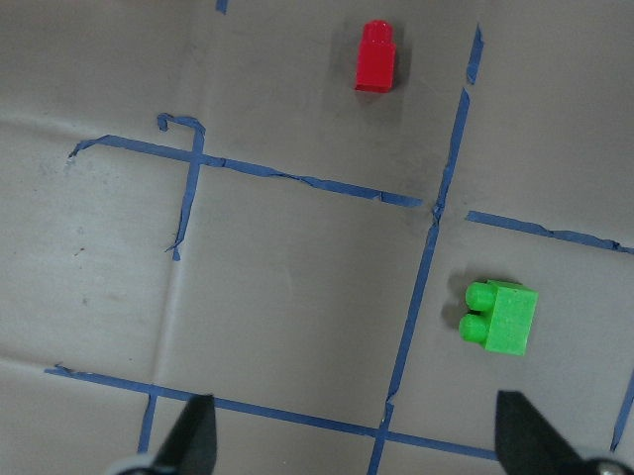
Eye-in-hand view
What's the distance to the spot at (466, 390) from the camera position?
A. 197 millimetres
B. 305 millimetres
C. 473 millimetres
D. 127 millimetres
C.
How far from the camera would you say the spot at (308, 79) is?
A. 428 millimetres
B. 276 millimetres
A.
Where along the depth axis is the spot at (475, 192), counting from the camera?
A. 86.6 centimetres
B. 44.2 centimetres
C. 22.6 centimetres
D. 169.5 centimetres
B.
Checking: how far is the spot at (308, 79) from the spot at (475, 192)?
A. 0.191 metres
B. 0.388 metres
A.
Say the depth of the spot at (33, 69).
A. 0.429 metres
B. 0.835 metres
A.
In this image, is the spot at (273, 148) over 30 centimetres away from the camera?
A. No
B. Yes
B.
